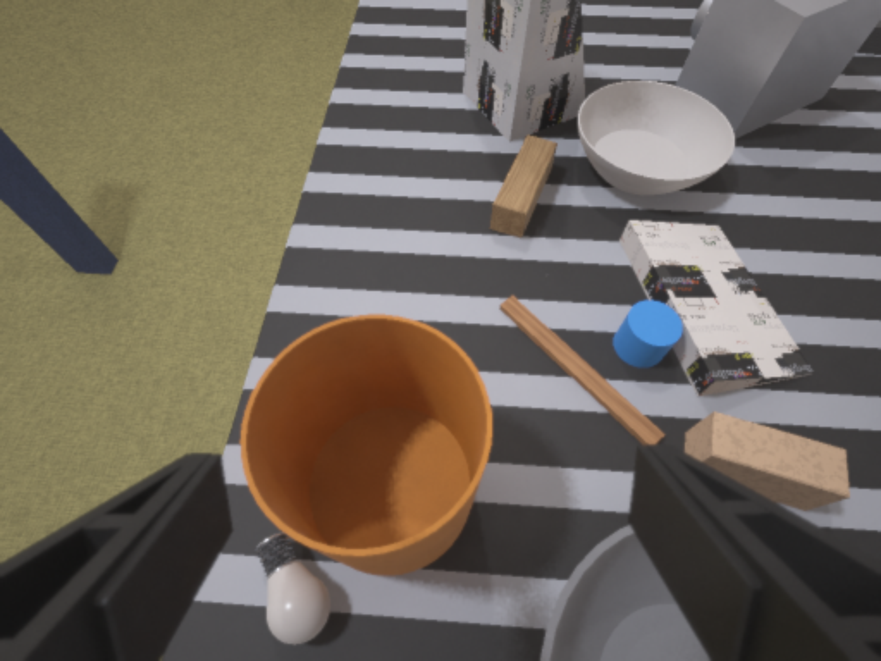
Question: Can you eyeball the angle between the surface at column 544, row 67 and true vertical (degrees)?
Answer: About 0°.

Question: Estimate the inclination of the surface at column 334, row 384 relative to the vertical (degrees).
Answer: About 1°.

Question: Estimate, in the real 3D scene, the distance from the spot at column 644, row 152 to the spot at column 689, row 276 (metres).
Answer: About 0.12 m.

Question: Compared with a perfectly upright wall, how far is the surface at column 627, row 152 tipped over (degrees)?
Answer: About 90°.

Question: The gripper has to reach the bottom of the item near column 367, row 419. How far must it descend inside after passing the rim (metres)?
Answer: About 0.08 m.

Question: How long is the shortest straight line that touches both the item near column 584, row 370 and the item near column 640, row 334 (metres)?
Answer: About 0.02 m.

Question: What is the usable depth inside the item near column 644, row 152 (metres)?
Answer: About 0.03 m.

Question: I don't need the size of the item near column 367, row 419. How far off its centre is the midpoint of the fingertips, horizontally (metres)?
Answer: About 0.04 m.

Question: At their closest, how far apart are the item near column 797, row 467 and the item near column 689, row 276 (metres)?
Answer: About 0.02 m.

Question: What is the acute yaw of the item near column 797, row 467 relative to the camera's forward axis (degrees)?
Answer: About 72°.

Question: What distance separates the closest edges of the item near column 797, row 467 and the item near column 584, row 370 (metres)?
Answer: About 0.01 m.

